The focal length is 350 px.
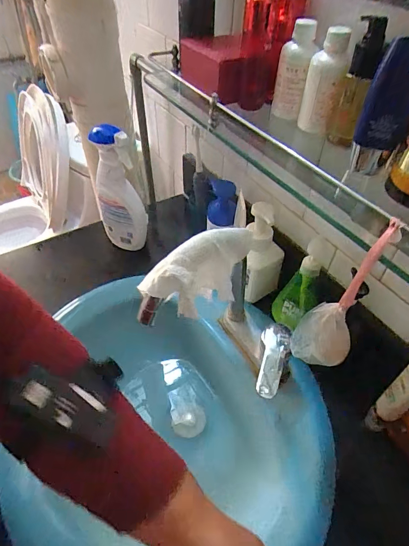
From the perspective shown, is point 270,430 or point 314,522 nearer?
point 314,522

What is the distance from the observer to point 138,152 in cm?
93.5

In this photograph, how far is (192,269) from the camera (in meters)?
0.39

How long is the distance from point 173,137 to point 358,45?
56.4cm

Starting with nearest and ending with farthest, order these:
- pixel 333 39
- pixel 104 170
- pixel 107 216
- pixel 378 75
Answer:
1. pixel 378 75
2. pixel 333 39
3. pixel 104 170
4. pixel 107 216

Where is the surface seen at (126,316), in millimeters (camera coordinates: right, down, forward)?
(-143, 79, 640)

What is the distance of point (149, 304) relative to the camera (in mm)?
373

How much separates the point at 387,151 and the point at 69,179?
1.03 meters

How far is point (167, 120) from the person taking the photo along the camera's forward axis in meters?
0.83

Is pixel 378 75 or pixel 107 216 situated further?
pixel 107 216

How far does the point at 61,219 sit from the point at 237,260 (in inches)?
39.09

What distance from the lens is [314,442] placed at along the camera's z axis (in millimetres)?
456

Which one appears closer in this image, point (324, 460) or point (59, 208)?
point (324, 460)

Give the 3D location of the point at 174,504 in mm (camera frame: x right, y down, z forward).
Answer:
(-23, 177, 269)

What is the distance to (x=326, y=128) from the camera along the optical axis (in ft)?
1.34

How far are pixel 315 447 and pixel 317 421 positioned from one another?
32mm

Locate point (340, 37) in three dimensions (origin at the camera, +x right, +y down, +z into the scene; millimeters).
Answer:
(138, -238, 355)

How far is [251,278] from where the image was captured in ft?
1.94

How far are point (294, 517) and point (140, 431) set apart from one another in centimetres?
27.3

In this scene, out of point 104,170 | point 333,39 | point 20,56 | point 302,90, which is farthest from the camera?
point 20,56

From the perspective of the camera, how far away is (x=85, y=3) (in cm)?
57.1

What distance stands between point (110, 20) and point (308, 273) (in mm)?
501

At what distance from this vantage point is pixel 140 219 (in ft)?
2.15
